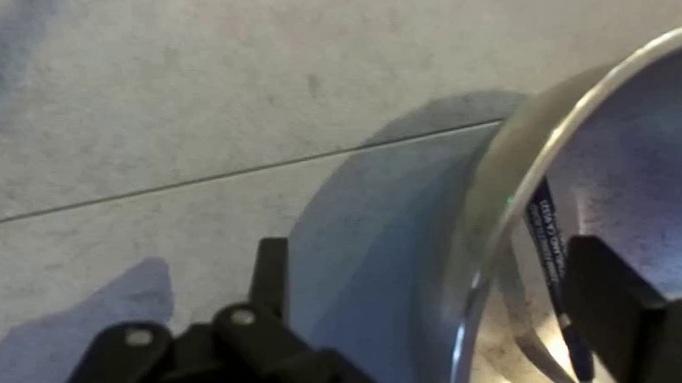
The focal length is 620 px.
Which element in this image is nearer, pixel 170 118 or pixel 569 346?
pixel 170 118

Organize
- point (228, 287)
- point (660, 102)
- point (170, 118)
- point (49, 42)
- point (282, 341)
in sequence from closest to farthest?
point (282, 341) → point (49, 42) → point (170, 118) → point (228, 287) → point (660, 102)

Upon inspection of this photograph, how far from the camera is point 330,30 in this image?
0.209m

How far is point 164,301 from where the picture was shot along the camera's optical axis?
19.9 centimetres

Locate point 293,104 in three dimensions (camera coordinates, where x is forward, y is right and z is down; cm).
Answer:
(20.8, -1.6, -2.9)

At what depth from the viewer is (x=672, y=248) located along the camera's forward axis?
0.919 ft

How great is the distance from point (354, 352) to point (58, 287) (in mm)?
114

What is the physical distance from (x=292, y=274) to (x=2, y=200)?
0.318 ft

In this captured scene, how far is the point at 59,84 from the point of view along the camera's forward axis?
170 millimetres

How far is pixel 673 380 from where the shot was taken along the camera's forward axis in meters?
0.095

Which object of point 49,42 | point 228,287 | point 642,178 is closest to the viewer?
point 49,42

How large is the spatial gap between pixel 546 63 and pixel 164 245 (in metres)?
0.171

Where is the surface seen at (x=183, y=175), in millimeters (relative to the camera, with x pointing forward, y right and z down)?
(194, -50, -5)

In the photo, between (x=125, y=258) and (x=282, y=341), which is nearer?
(x=282, y=341)

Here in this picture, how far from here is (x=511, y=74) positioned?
0.253 m

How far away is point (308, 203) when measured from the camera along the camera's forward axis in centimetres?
21.9

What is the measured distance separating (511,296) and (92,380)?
197 mm

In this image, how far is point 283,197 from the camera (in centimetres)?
21.3

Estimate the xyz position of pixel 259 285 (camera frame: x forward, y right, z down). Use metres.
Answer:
(0.134, -0.018, 0.020)

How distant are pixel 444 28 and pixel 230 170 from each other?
0.097 metres

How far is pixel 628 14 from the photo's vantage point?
0.280m

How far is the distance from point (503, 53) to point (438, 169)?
0.053 metres

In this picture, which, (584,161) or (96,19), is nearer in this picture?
(96,19)
